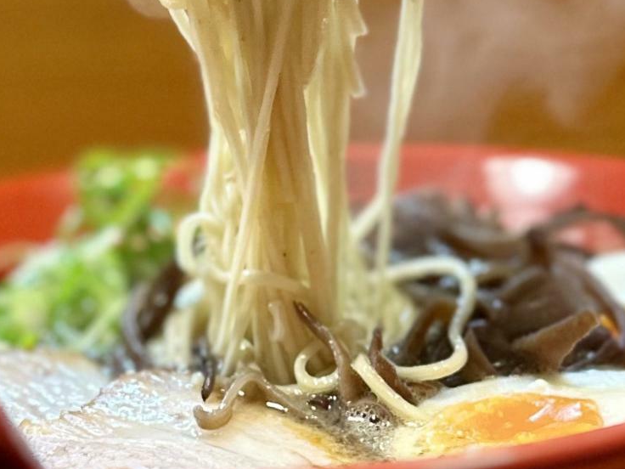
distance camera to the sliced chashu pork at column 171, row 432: 0.384 meters
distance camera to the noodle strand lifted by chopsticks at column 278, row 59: 0.429 meters
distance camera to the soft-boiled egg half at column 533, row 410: 0.395 meters
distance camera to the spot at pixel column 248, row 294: 0.435 meters
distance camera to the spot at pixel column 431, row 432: 0.393 meters
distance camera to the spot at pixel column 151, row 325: 0.469 meters
